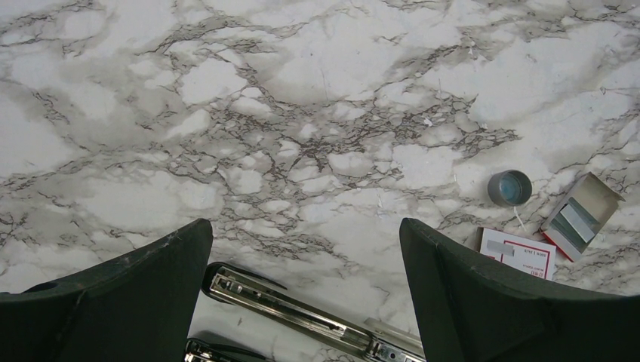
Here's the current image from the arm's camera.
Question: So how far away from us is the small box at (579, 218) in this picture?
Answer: about 0.293 m

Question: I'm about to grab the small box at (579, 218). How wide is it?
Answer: about 0.043 m

